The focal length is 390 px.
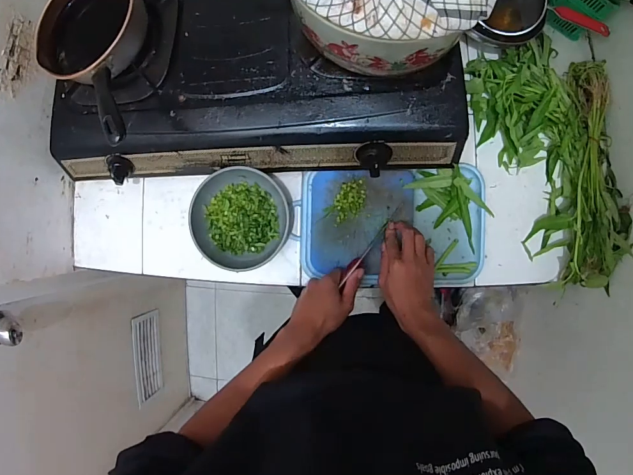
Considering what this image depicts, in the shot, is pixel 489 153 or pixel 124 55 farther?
pixel 489 153

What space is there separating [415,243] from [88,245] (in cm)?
61.7

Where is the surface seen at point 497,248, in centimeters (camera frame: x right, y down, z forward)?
(31.5, 2.5, 63.7)

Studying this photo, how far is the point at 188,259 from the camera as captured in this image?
0.675 meters

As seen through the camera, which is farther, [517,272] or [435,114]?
[517,272]

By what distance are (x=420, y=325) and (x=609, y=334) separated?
0.419 meters

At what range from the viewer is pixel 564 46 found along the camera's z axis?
2.009 ft

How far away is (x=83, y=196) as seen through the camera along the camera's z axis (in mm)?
688

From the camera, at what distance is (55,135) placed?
1.859 feet

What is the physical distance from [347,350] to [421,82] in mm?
392

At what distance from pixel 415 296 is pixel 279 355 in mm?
209

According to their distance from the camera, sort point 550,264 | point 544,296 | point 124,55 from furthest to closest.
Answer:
point 544,296 → point 550,264 → point 124,55

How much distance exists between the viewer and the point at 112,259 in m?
0.690

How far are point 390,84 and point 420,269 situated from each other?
0.273 meters

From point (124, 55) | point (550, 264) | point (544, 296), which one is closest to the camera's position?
point (124, 55)

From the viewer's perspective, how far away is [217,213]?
0.631 m

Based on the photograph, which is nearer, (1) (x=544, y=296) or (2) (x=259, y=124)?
(2) (x=259, y=124)

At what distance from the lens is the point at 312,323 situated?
528 millimetres

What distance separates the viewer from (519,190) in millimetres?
633

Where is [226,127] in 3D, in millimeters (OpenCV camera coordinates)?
(-131, -158, 546)

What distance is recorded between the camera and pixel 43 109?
1.854 ft

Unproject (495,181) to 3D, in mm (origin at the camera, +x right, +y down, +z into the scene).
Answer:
(315, -92, 636)

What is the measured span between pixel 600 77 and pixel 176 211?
843 millimetres
